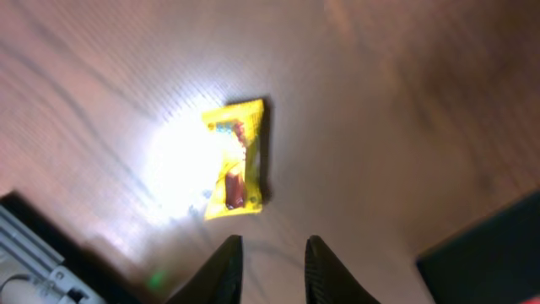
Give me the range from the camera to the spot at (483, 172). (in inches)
9.6 in

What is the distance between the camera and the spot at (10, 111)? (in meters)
0.296 m

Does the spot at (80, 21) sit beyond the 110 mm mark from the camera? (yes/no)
Yes

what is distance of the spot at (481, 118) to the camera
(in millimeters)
231 mm

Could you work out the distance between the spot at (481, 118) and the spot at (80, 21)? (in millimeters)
373 mm

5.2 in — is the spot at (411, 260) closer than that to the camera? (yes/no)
No

